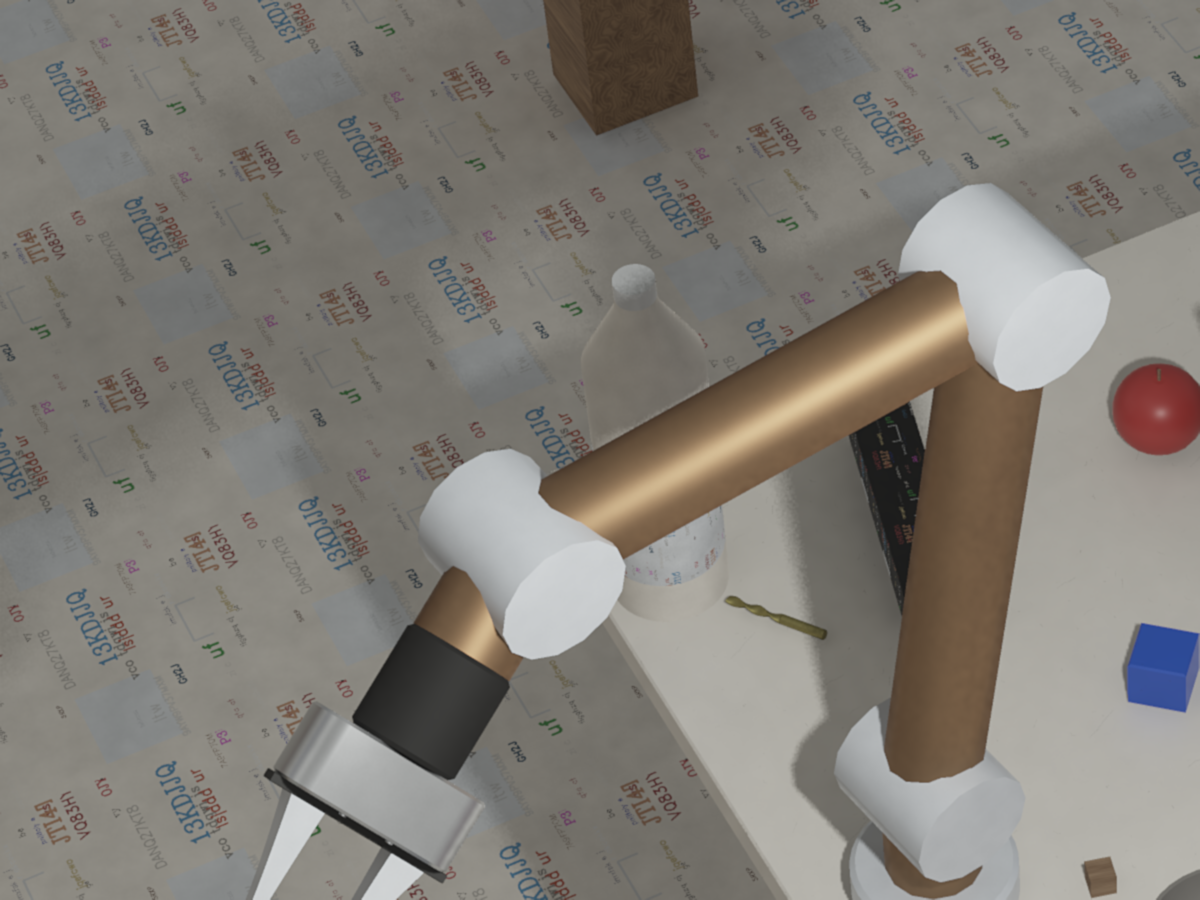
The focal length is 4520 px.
Is it the cube at x=1163, y=667 or the spot at pixel x=720, y=375 that's farther from the camera?
(A) the cube at x=1163, y=667
(B) the spot at pixel x=720, y=375

B

I'd like to know which is nearer the camera: the spot at pixel x=1162, y=626 or the spot at pixel x=298, y=202.
(A) the spot at pixel x=1162, y=626
(B) the spot at pixel x=298, y=202

A

Tell which is farther away: the spot at pixel x=304, y=611 or the spot at pixel x=692, y=566.
(A) the spot at pixel x=304, y=611
(B) the spot at pixel x=692, y=566

A

How much distance separates the camera from the spot at pixel x=897, y=514?
(A) 6.88 meters
(B) 1.59 meters
(C) 3.31 meters

C

How far is the spot at pixel x=988, y=555 from me, looking through this camera?
(A) 2.85 meters
(B) 5.97 meters

A

